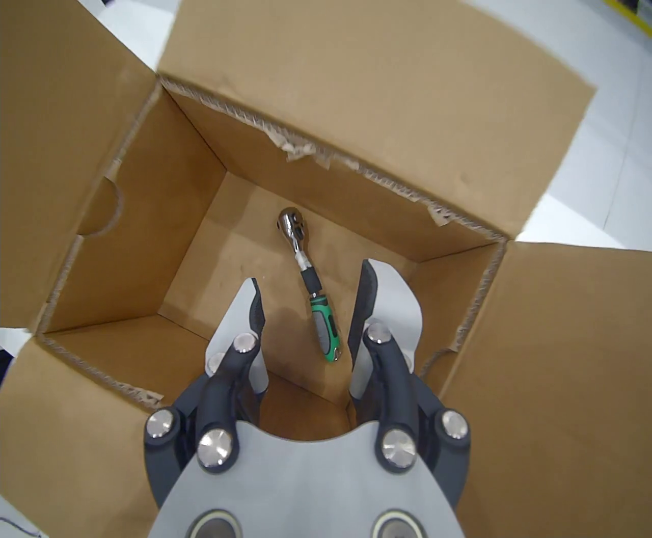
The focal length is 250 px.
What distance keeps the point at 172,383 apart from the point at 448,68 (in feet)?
1.089

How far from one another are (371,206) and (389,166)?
5.7 cm

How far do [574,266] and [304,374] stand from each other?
0.956 ft

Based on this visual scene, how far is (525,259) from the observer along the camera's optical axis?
163 mm

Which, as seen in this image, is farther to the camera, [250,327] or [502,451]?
[502,451]

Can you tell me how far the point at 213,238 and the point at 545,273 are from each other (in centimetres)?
34.1

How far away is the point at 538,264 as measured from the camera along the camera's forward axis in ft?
0.502

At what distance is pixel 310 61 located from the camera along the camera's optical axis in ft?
0.535

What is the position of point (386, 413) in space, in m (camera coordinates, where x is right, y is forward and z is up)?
(0.018, 0.066, -0.039)

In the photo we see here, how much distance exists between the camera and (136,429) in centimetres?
16.6

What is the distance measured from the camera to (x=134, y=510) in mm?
154

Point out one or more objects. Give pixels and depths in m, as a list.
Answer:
- ratchet wrench [323, 332]: 0.301 m
- cardboard box [356, 103]: 0.166 m

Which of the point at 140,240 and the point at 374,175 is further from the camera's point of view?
the point at 140,240

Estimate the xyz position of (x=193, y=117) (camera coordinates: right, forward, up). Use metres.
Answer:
(-0.114, 0.214, 0.137)

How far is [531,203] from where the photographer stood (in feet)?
0.545

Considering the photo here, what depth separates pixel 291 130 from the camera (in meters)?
0.176

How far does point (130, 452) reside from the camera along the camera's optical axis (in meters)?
0.162

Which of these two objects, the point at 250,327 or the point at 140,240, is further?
the point at 140,240
